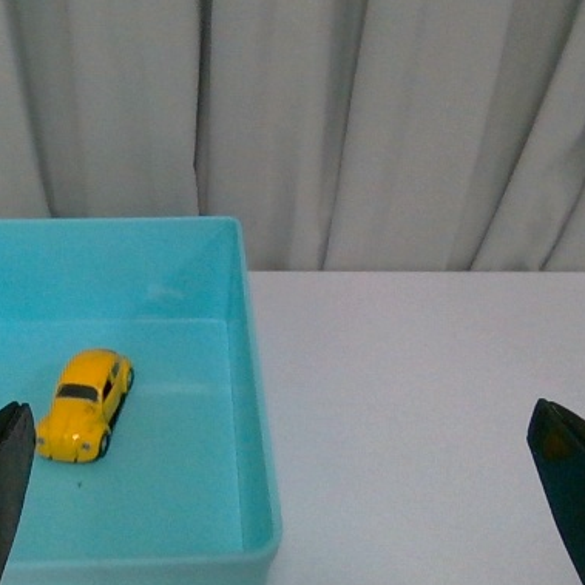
Q1. If the teal box seen at 150,539 had to go to where the toy seen at 96,380 is, what would the move be in the camera's left/right, up/down and forward/back directions? Report lengths in millimeters.
A1. Left 42 mm, then up 87 mm, then forward 51 mm.

Q2. Is the toy less broad than 80 mm? Reply YES or NO.
A2. YES.

